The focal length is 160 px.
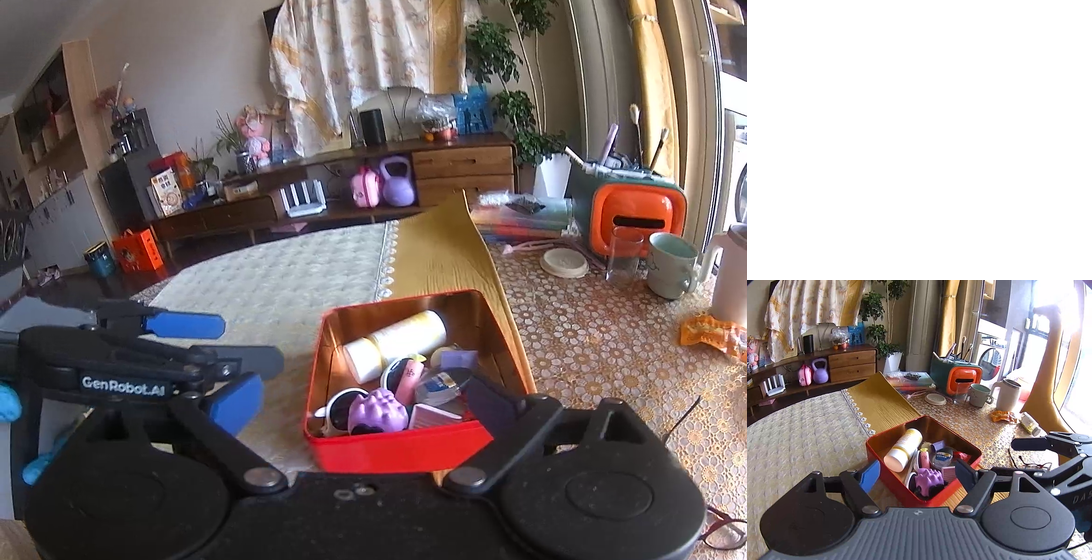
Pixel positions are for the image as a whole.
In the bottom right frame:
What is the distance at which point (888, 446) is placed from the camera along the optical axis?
0.383 meters

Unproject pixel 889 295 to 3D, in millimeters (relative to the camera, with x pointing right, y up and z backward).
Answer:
(-312, 1385, -1335)

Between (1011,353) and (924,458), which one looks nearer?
(924,458)

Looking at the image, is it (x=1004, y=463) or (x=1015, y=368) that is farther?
(x=1015, y=368)

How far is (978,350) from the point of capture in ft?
5.598

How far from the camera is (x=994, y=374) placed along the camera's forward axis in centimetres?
217.0

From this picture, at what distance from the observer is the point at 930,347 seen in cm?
168.0

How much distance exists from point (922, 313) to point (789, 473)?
5.811ft

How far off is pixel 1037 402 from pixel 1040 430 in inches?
20.57

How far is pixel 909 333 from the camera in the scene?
1627mm

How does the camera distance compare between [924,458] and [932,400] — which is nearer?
[924,458]

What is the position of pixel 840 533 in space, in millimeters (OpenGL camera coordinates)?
(-27, -39, -42)

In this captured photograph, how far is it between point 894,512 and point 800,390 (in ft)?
5.814

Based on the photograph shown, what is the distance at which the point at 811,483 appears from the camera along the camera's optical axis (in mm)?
73

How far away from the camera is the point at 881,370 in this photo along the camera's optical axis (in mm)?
1701

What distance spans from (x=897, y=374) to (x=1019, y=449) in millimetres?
597

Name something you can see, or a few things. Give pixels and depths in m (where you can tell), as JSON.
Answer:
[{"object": "pink tube", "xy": [925, 459], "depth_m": 0.324}, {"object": "orange wrapper", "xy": [1002, 416], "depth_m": 0.554}, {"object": "glass", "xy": [960, 394]}, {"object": "mug", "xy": [980, 395], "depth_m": 0.596}, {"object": "purple ridged toy", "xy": [930, 479], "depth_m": 0.266}, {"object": "red tin box", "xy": [876, 450]}]

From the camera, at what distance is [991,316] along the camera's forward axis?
5.145 feet
